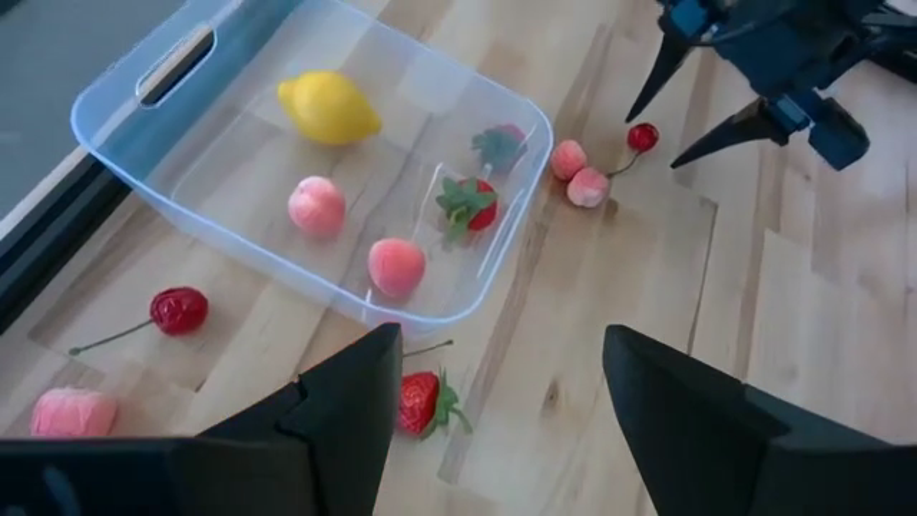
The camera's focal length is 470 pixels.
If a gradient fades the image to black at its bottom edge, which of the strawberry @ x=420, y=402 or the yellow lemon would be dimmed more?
The strawberry
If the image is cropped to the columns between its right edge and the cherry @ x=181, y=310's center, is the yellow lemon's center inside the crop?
Yes
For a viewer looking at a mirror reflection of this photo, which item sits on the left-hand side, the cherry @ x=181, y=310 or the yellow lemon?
The yellow lemon
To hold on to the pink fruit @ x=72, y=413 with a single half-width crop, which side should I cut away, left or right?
Right
